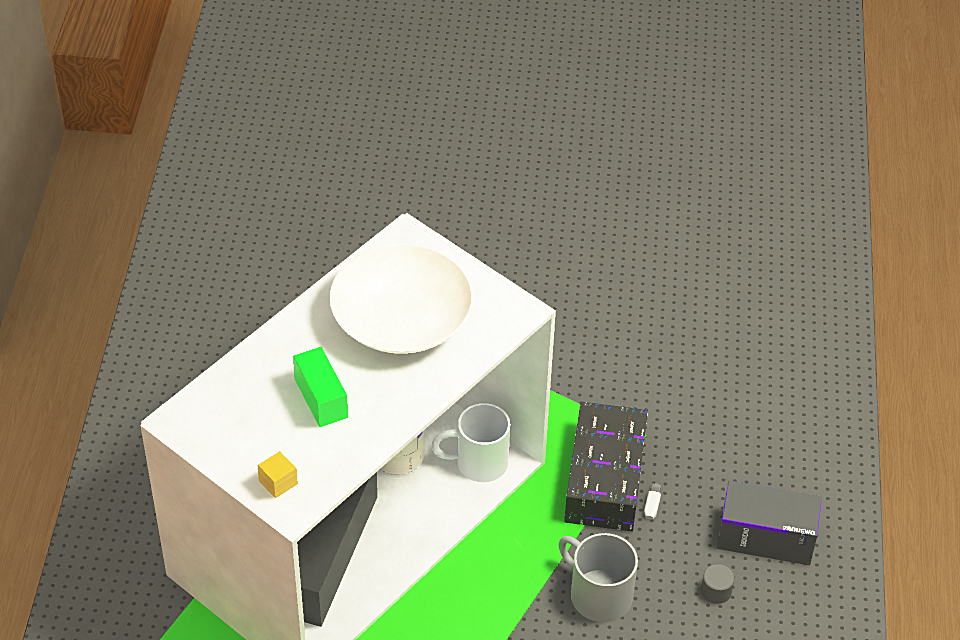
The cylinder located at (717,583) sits nine feet from the camera.
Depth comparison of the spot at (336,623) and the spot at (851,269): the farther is the spot at (851,269).
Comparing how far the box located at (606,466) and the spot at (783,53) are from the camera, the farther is the spot at (783,53).
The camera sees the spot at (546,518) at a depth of nine feet.
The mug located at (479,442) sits nine feet from the camera.
